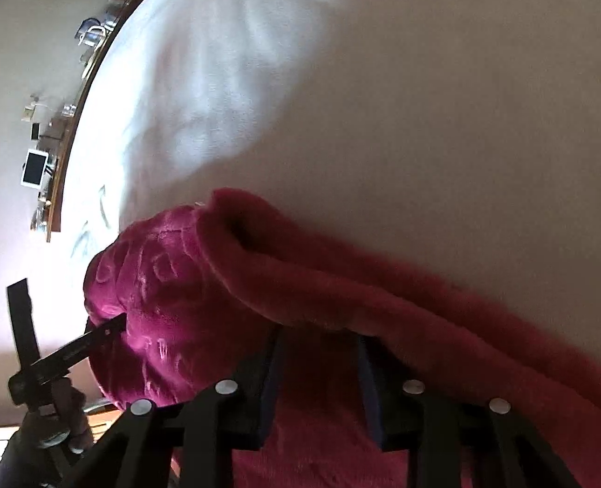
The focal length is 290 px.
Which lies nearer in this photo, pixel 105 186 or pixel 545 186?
pixel 545 186

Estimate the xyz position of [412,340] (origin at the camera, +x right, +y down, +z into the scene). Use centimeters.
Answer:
(3.8, 3.3, 9.0)

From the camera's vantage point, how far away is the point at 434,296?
0.345 ft

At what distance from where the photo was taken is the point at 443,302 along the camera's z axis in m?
0.103

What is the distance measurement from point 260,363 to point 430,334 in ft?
0.198

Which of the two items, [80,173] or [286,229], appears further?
[80,173]

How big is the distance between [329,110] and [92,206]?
586 mm

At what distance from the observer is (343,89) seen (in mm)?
127

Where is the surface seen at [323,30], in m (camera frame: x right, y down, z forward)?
(0.010, -0.122, 0.131)

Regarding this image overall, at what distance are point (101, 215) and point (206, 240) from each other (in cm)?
47.1

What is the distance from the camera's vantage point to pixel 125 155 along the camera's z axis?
1.216 feet

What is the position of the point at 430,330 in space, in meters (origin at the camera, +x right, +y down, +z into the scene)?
(0.045, 0.029, 0.089)

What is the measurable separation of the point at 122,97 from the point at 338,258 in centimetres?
46.9

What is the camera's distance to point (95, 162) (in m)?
0.466

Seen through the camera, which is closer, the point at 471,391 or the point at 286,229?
the point at 471,391

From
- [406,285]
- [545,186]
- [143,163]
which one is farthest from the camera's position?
[143,163]

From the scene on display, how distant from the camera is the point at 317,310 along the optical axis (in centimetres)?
10.8

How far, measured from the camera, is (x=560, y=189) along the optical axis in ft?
0.236

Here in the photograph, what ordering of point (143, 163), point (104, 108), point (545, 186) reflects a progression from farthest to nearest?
point (104, 108) > point (143, 163) > point (545, 186)

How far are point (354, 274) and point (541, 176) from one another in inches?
3.56

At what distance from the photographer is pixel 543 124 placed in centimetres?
7.5

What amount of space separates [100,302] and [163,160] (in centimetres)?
18.5

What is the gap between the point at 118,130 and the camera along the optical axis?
378mm
